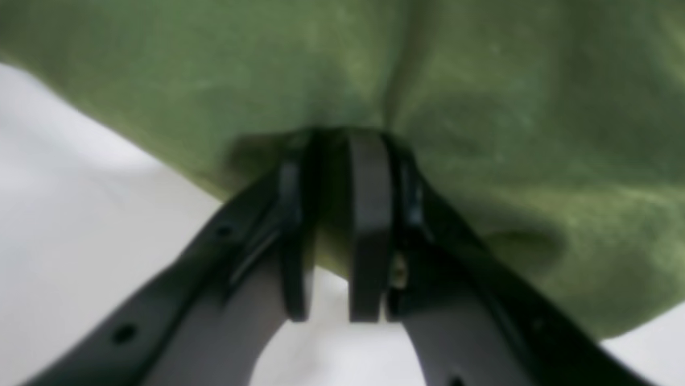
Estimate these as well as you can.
### Based on this photo, what's the distance between pixel (471, 22) and pixel (516, 297) (cm)? Just the number.
7.9

### camera to pixel (518, 8) distance pls
Give it in cm. Just the number.
11.7

### What's the z-distance of pixel (238, 108) from the camera (cm)? Just the number.
11.0

### what is distance of pixel (369, 258) to the camera
Give it in cm. Just the number.
8.7

### Need depth of pixel (455, 147) from the camera. Give it in cm. Just the number.
12.0

### how far pixel (152, 321) from pixel (455, 147)
Give it in cm. Just the number.
8.7

